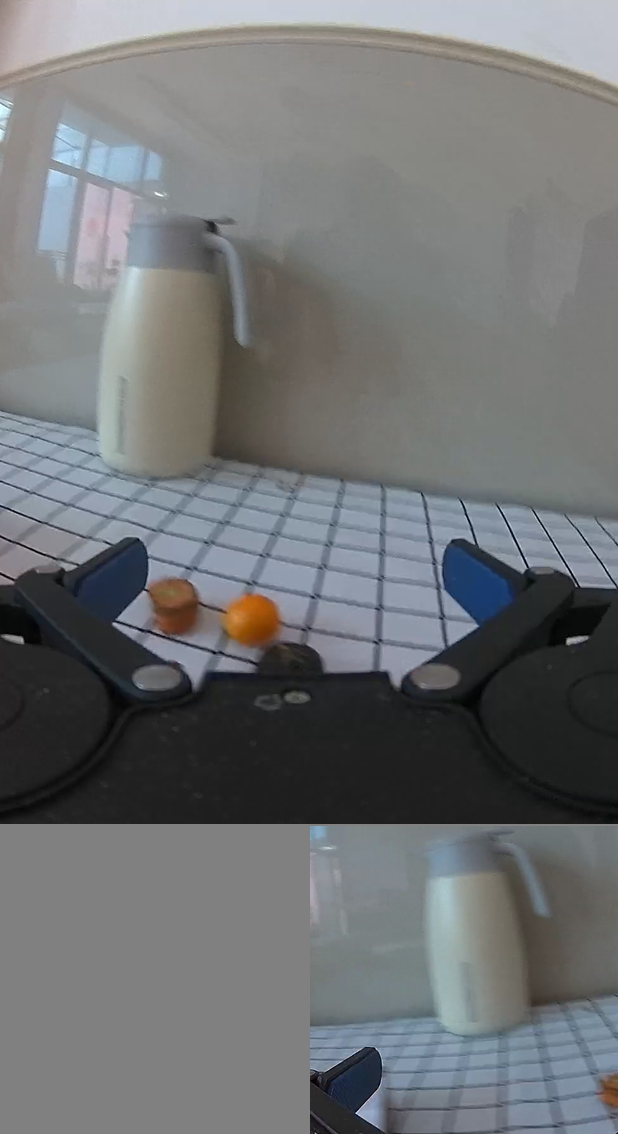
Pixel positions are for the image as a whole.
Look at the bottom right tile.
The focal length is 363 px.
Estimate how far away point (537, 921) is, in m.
0.585
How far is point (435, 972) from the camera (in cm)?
49.9
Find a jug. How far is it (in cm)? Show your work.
Location: (478, 940)
Opposite edges: (486, 832), (486, 1034)
Span in pixels = 1034 - 832 = 202 px
Actual span ≈ 27.5 cm
Depth = focal length · actual span / span in pixels = 363 · 27.5 / 202 = 49.4 cm
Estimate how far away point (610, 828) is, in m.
0.558
